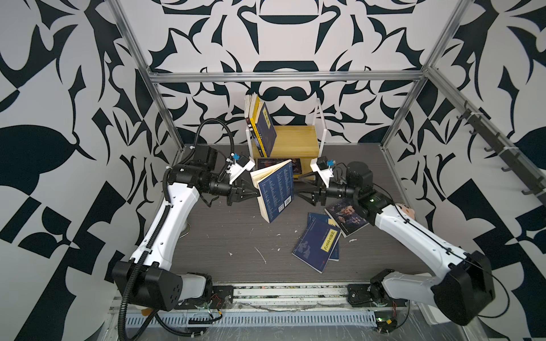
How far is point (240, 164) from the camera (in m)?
0.605
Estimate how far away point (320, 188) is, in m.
0.645
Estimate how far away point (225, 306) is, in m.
0.729
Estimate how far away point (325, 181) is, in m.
0.642
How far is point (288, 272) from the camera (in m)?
0.811
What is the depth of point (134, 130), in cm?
88.7
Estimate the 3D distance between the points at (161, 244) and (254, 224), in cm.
54.6
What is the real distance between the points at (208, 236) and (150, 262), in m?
0.515
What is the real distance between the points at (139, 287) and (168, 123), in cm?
90.2
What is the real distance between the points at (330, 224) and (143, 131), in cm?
90.1
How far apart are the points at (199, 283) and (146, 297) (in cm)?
22.7
